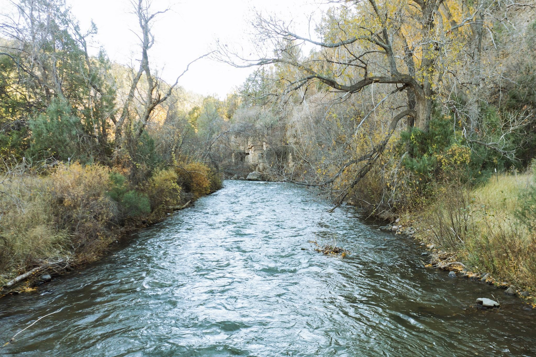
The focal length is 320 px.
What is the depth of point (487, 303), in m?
5.523
